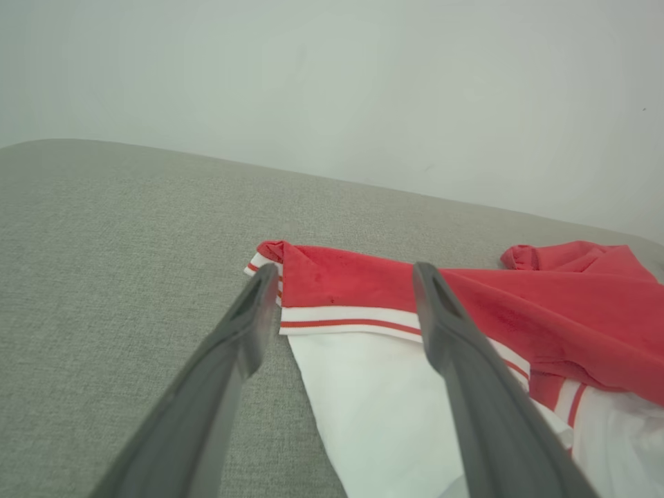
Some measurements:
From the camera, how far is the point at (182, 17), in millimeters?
roughly 517 mm

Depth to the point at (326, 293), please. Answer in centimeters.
roughly 21.7 cm

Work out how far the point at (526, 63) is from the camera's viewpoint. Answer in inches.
roughly 22.4 in

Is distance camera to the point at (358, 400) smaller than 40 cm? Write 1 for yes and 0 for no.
1

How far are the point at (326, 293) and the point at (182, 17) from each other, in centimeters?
roughly 53.7 cm

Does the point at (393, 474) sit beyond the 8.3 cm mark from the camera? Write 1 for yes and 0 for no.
1

